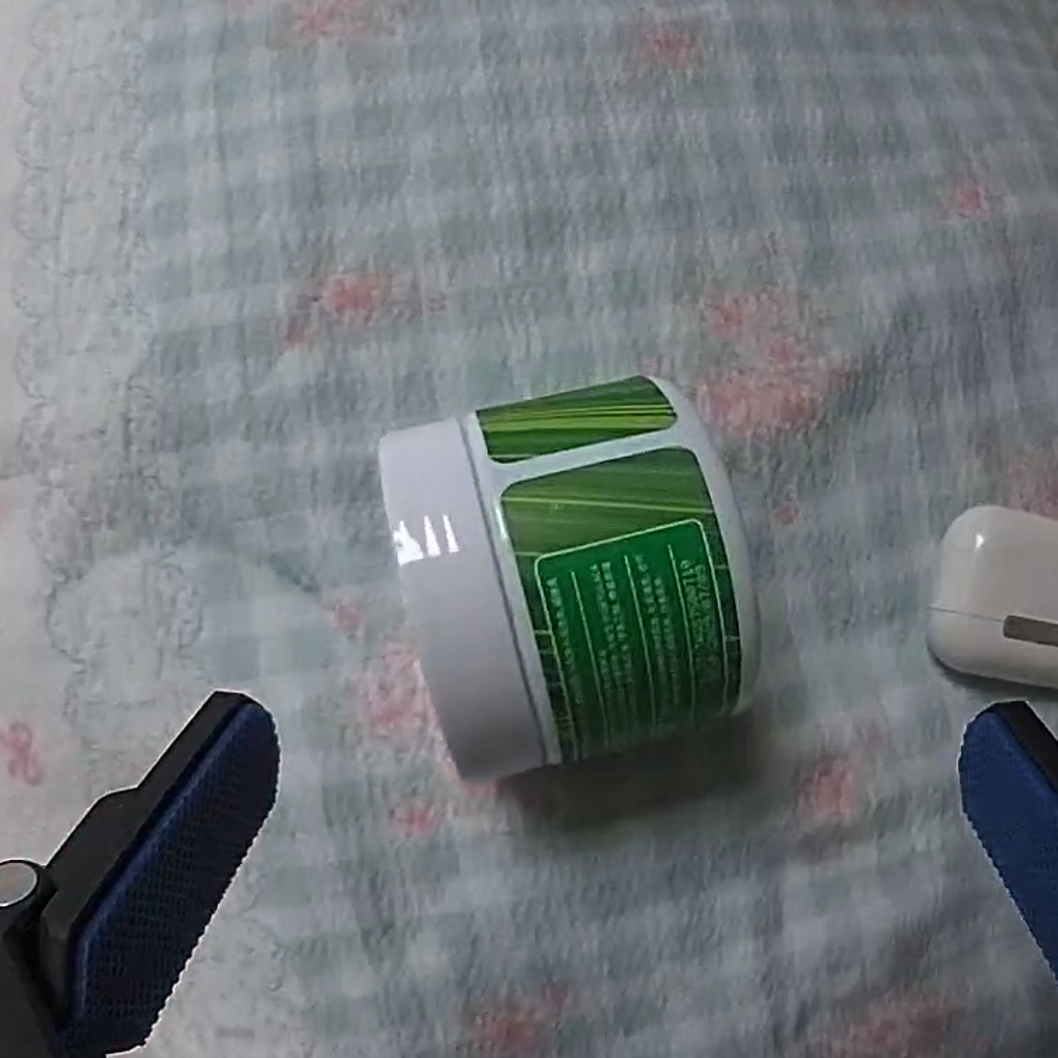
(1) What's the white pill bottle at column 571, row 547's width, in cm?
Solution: 5.4 centimeters.
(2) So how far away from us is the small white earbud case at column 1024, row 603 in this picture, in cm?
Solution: 19.4 centimeters.
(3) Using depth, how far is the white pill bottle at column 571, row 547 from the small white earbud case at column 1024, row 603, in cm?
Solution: 12.5 centimeters.
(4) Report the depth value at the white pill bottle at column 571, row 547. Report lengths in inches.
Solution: 5.1 inches.
